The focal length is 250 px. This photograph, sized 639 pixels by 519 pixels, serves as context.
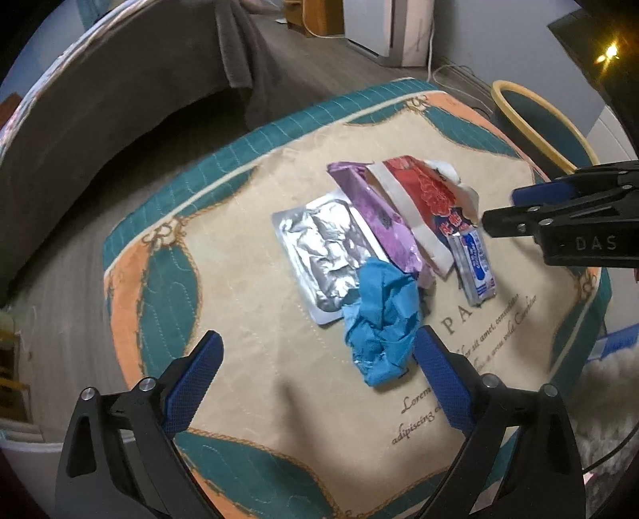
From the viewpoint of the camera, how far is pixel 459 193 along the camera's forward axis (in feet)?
0.535

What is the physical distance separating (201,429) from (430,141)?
34.4cm

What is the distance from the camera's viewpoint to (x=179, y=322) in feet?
0.565

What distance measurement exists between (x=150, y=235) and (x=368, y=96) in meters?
0.292

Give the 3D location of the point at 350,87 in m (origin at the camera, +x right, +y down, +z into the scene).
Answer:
(0.103, -0.600, 0.675)

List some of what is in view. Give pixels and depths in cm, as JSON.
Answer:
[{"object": "crumpled blue wrapper", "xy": [381, 315], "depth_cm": 13.4}, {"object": "flat silver blister sheet", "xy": [323, 247], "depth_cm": 17.7}, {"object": "red-and-white packet", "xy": [423, 195], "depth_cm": 17.4}, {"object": "purple wrapper", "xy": [376, 215], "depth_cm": 17.0}]

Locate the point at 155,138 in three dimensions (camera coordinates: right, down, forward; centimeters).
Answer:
(-60.5, -46.0, 66.4)

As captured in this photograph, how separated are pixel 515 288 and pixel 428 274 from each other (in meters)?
0.099

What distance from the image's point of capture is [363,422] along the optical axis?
13.8 cm

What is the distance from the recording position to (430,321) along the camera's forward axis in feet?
0.532

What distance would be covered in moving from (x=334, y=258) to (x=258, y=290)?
0.200 feet

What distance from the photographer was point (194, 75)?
1.320 feet

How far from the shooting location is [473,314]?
16.0 cm

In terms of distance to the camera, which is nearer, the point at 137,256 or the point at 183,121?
the point at 137,256

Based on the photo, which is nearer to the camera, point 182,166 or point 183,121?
point 182,166

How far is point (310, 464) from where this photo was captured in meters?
0.127

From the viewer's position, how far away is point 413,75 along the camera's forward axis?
0.716 m
